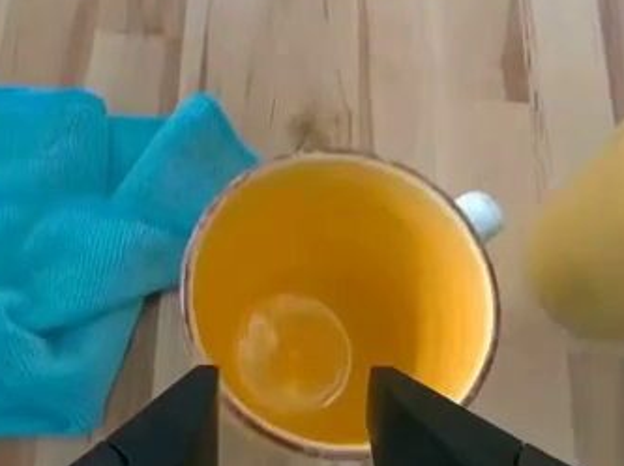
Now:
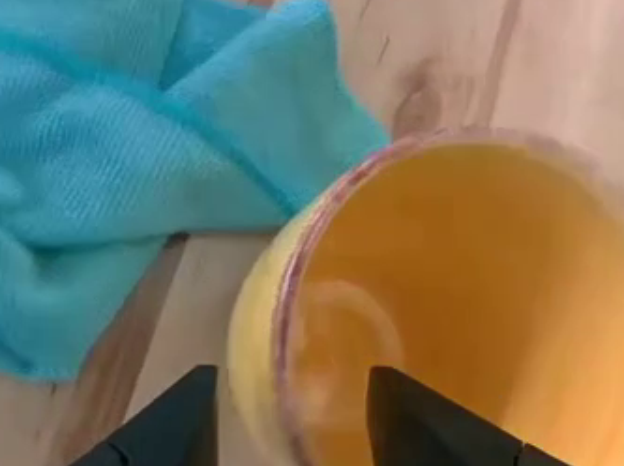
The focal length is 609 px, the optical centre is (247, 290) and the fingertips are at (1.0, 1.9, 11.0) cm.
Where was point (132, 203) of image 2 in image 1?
[105, 281]
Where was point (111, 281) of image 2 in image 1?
[109, 342]
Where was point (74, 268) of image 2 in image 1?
[77, 340]
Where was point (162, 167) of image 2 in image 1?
[119, 250]
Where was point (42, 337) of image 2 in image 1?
[68, 398]
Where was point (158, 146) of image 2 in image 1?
[112, 236]
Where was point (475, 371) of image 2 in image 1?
[396, 340]
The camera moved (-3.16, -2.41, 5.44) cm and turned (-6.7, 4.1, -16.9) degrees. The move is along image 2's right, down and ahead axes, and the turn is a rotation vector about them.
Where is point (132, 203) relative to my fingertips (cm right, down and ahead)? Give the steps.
Same point in image 1: (105, 281)
Lens distortion: small
With the camera's turn undone = (105, 281) rotated by (6.7, -4.1, 16.9) degrees = (76, 161)
Parallax in x = 76 - 132 = -56 px
Pixels from centre = 76 - 247 = -171 px
Depth = (focal length * move right - pixels from centre * move ahead) / parallax = (609 * (-3.16) - (-171) * 5.44) / (-56) = (-1924.44 - (-930.24)) / (-56) = -994.2 / (-56) = 17.8 cm
Right of the camera = (x - centre x) * depth / focal length = (132 - 247) * 17.8 / 609 = -3.4 cm
Down from the camera = (y - centre y) * depth / focal length = (203 - 290) * 17.8 / 609 = -2.5 cm
Offset = (right, down, depth) - fingertips = (-3.4, -2.5, 17.8) - (1.0, 1.9, 11.0) = (-4.4, -4.4, 6.8) cm
Between the fingers? no
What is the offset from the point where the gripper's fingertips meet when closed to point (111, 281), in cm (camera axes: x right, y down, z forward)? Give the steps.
Same point in image 1: (109, 342)
Lens distortion: small
With the camera's turn undone = (109, 342) rotated by (6.7, -4.1, 16.9) degrees = (64, 222)
Parallax in y = 222 - 281 = -59 px
Pixels from centre = 222 - 290 = -68 px
Depth = (focal length * move down - pixels from centre * move ahead) / parallax = (609 * (-2.41) - (-68) * 5.44) / (-59) = (-1467.69 - (-369.92)) / (-59) = -1097.77 / (-59) = 18.6 cm
Right of the camera = (x - centre x) * depth / focal length = (111 - 247) * 18.6 / 609 = -4.2 cm
Down from the camera = (y - centre y) * depth / focal length = (281 - 290) * 18.6 / 609 = -0.3 cm
Offset = (right, down, depth) - fingertips = (-4.2, -0.3, 18.6) - (1.0, 1.9, 11.0) = (-5.2, -2.2, 7.6) cm
Between the fingers? no
